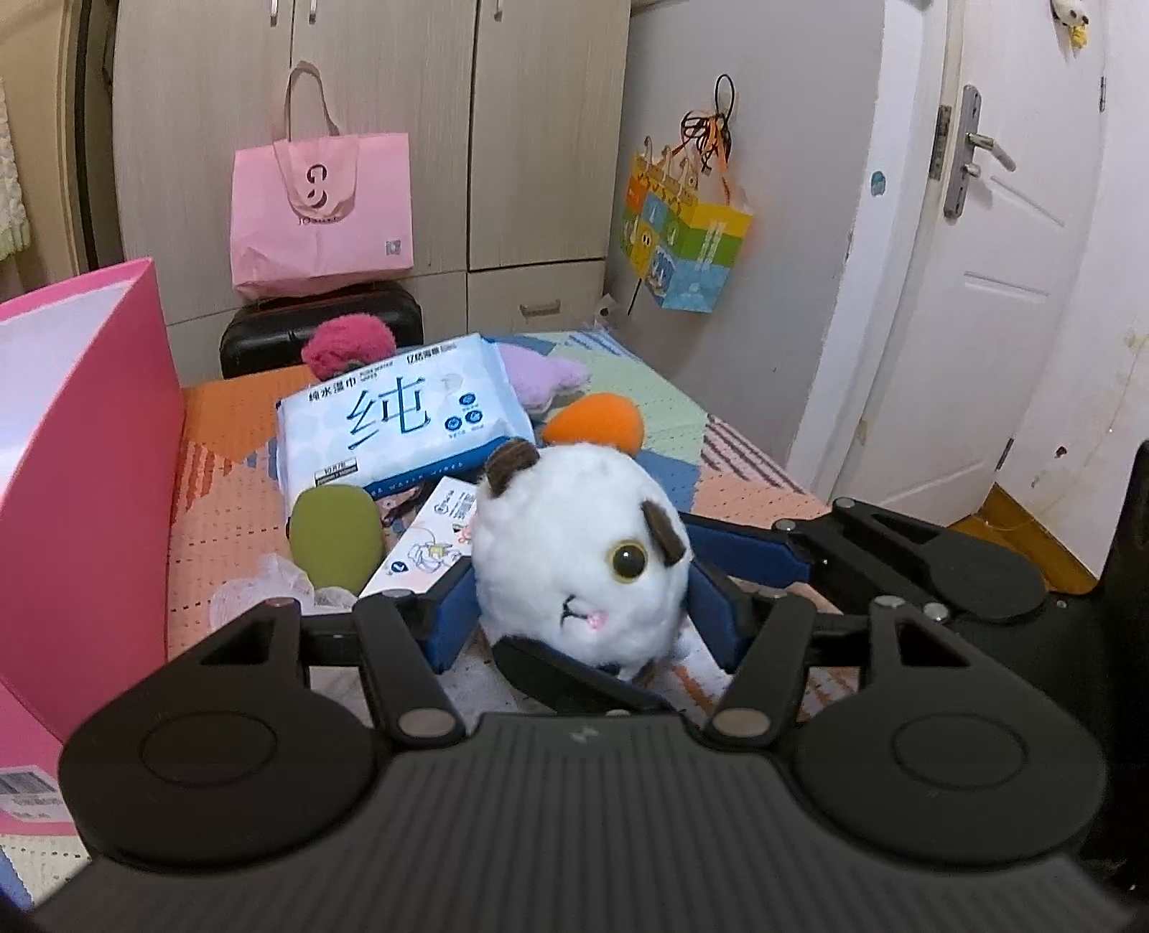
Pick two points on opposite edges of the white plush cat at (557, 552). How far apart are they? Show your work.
Physical size ≈ 5.7 cm
Endpoints: (472, 538), (686, 575)
Apparent size = √((686 - 472)² + (575 - 538)²) = 217 px
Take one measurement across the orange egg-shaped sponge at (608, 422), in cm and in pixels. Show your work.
Physical size ≈ 4.6 cm
Endpoints: (556, 415), (643, 428)
Apparent size = √((643 - 556)² + (428 - 415)²) = 88 px
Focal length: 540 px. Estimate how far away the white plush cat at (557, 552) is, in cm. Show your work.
Depth = focal length · physical size / apparent size = 540 · 5.7 / 217 = 14.2 cm
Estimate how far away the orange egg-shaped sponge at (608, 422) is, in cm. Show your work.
Depth = focal length · physical size / apparent size = 540 · 4.6 / 88 = 28.2 cm
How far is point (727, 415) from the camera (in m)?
0.961
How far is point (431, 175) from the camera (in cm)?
91.5
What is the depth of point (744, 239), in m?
0.811
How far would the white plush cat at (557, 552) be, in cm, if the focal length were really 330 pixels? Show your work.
Depth = focal length · physical size / apparent size = 330 · 5.7 / 217 = 8.7 cm
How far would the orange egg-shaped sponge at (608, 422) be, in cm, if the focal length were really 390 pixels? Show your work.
Depth = focal length · physical size / apparent size = 390 · 4.6 / 88 = 20.4 cm
